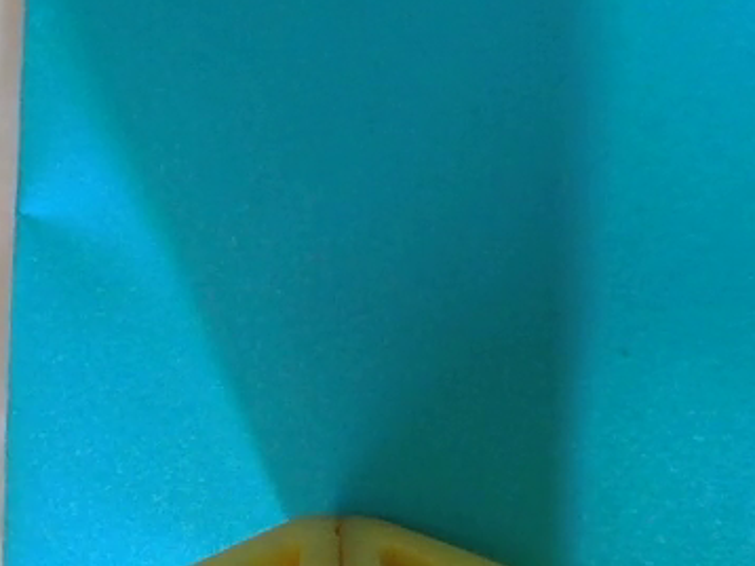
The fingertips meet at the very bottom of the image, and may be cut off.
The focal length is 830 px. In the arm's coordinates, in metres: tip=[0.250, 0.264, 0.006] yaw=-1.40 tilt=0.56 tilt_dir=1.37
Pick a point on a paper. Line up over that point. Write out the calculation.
Paper: at (502, 153)
Spot straight below the gripper: (339, 559)
Error right in the image ≈ 0.017 m
Error up in the image ≈ 0.048 m
Image right, in the arm's axes = (cos(yaw), sin(yaw)) = (cos(-1.40), sin(-1.40)) = (0.170, -0.985)
Image up, in the arm's axes = (-sin(yaw), cos(yaw)) = (0.985, 0.170)
Move = error right * image right + error up * image up = 0.017 * (0.170, -0.985) + 0.048 * (0.985, 0.170) = (0.050, -0.009) m
New position = tip + move = (0.250, 0.264) + (0.050, -0.009) = (0.300, 0.255) m
Length of the move = sqrt(0.050^2 + (-0.009)^2) = 0.051 m
Lined up to begin with (within 0.02 m)? 0.051 >= 0.02, so no
